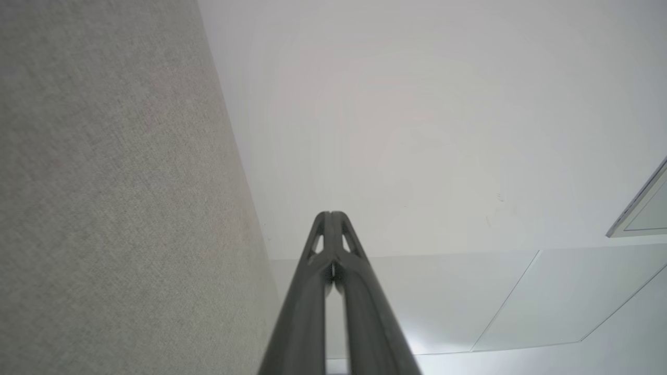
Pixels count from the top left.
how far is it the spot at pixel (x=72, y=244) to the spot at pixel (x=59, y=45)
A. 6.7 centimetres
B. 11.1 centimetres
B
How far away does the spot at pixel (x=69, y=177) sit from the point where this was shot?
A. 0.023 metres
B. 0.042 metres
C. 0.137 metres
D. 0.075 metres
C
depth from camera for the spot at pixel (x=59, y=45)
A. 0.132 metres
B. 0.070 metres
A
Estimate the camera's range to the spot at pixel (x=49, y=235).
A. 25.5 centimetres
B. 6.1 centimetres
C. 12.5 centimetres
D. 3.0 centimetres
C
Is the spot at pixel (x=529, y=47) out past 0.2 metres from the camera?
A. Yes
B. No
A
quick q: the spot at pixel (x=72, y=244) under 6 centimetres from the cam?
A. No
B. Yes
A
